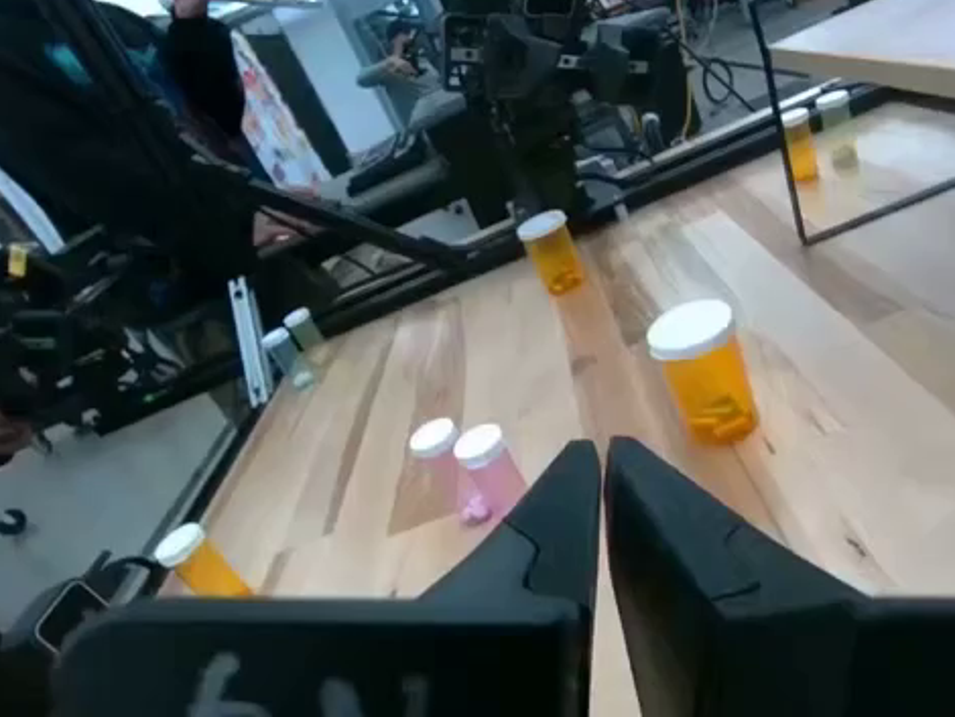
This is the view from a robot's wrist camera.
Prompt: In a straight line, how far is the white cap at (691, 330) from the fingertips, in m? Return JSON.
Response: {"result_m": 0.222}

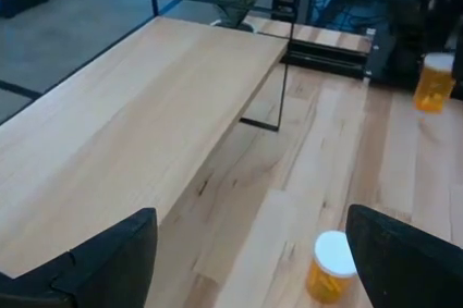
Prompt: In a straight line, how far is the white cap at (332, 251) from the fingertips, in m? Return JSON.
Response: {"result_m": 0.239}

